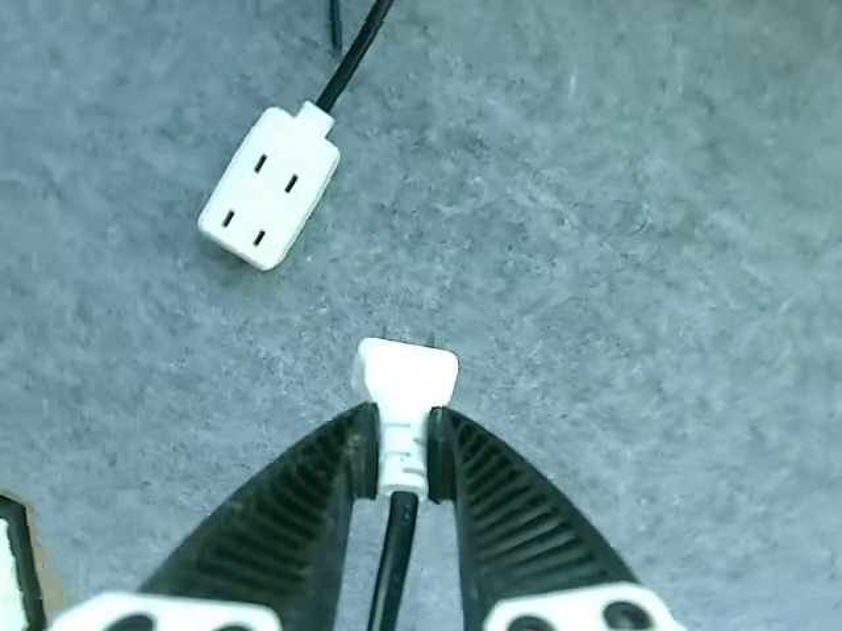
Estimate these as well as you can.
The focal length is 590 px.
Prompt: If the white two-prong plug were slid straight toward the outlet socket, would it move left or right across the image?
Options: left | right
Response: left

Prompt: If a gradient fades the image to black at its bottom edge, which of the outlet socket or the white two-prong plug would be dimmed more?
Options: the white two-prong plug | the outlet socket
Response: the white two-prong plug

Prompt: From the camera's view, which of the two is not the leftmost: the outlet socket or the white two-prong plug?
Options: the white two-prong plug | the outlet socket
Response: the white two-prong plug

